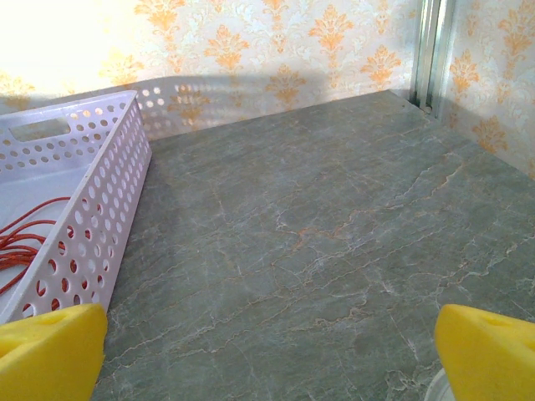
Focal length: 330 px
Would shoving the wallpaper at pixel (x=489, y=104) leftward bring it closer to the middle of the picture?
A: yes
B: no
A
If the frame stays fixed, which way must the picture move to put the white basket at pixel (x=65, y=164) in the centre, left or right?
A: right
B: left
A
